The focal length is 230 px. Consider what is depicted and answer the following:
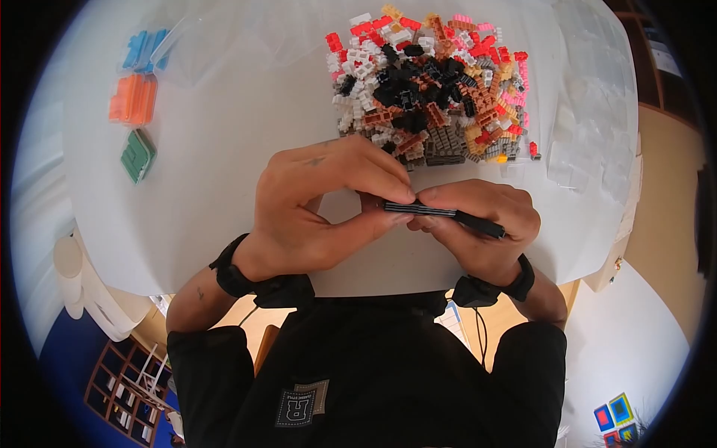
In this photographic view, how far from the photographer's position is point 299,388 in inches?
8.04

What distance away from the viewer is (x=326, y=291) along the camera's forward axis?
0.760ft

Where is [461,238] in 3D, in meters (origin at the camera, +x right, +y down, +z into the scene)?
(0.067, 0.011, 0.143)

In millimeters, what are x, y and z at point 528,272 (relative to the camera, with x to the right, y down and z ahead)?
(169, 52, 184)

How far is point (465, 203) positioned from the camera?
0.393 ft

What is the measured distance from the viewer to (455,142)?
170 mm

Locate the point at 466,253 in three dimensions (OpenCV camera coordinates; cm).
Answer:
(7.2, 2.2, 14.7)

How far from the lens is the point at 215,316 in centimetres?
20.5

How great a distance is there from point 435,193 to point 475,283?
14.5 centimetres

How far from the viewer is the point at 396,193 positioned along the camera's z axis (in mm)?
119

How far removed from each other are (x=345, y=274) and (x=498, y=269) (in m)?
0.148

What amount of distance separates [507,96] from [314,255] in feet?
0.639

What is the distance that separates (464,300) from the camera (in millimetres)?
218

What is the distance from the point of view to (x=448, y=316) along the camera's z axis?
135.8 cm

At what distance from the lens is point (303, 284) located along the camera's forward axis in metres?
0.197
